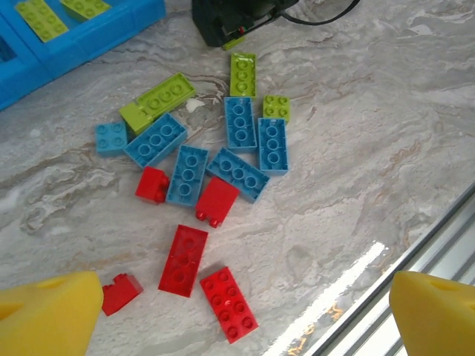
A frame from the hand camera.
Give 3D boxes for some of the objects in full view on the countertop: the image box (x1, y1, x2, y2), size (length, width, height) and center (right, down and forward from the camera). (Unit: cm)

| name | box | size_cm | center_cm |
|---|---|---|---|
| red toy brick | [135, 166, 170, 204] | [3.2, 2.7, 3.2] | [-8.6, 1.1, 30.5] |
| blue toy brick | [166, 145, 209, 208] | [6.5, 3.3, 2.3] | [-5.3, -0.1, 31.7] |
| blue toy brick | [95, 122, 127, 157] | [3.2, 3.1, 2.3] | [-13.6, -4.1, 32.0] |
| blue toy brick | [206, 148, 269, 202] | [6.4, 3.4, 2.3] | [0.0, -0.2, 32.3] |
| blue toy brick | [125, 113, 187, 168] | [6.4, 4.0, 2.4] | [-8.7, -3.8, 32.3] |
| blue toy brick | [258, 118, 289, 175] | [6.4, 3.1, 2.2] | [4.0, -3.6, 33.7] |
| blue toy brick | [224, 97, 258, 154] | [7.2, 3.2, 2.4] | [0.3, -5.9, 33.9] |

